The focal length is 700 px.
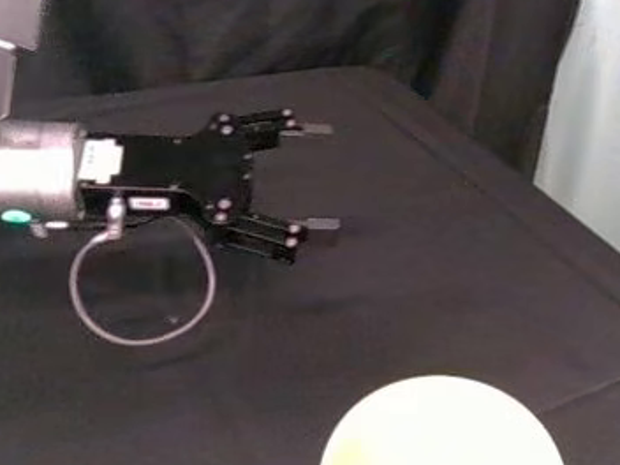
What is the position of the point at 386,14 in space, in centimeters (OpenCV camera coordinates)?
(9.4, -26.2, 85.7)

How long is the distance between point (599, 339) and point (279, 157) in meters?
0.358

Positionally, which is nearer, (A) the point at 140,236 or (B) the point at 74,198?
(B) the point at 74,198

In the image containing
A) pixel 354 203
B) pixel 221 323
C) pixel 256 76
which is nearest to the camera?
pixel 221 323

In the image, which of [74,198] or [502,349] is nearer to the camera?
[74,198]

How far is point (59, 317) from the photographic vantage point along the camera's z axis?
19.74 inches

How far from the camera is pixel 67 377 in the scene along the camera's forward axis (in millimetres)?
453

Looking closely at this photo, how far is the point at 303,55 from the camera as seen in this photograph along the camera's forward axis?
34.12 inches

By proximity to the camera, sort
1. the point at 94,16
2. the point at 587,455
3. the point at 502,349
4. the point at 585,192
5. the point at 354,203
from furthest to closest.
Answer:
the point at 585,192 → the point at 94,16 → the point at 354,203 → the point at 502,349 → the point at 587,455

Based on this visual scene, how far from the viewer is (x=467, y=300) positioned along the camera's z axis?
508 millimetres

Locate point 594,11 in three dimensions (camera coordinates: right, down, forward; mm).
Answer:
(370, -289, 890)

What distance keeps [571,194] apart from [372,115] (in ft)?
1.270

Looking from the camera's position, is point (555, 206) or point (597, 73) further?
point (597, 73)

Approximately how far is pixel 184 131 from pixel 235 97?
0.319 feet

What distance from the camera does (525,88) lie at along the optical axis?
2.751ft

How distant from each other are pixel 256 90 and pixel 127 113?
0.146 m

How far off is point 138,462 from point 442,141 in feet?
1.525

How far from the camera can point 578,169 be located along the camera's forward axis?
3.191 feet

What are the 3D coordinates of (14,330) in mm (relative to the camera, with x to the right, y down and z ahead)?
(-198, 67, 492)

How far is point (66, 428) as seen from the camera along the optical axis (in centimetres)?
41.7

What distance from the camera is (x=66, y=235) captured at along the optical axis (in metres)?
0.588

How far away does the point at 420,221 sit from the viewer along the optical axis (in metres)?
0.599

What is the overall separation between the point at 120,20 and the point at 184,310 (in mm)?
425
